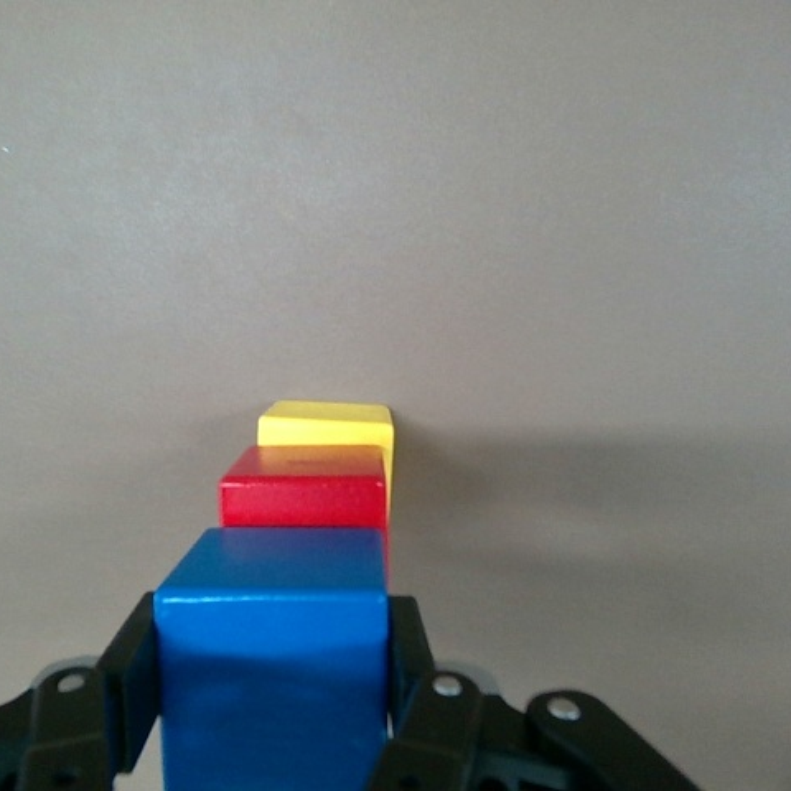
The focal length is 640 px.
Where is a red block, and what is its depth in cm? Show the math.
Position in the image: (282, 485)
Opposite edges: (219, 495), (384, 495)
Size in pixels = 384 - 219 = 165 px
Physical size: about 4.8 cm
Depth = focal length * physical size / size in pixels = 640 * 4.8 / 165 = 18.6 cm
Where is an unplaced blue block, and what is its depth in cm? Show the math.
Position in the image: (272, 613)
Opposite edges: (160, 659), (384, 659)
Size in pixels = 384 - 160 = 224 px
Physical size: about 4.7 cm
Depth = focal length * physical size / size in pixels = 640 * 4.7 / 224 = 13.4 cm
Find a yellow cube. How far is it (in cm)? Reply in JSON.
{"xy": [290, 421], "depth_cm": 23.4}
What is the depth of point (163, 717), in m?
0.136
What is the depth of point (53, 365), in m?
0.288
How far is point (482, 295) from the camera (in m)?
0.270
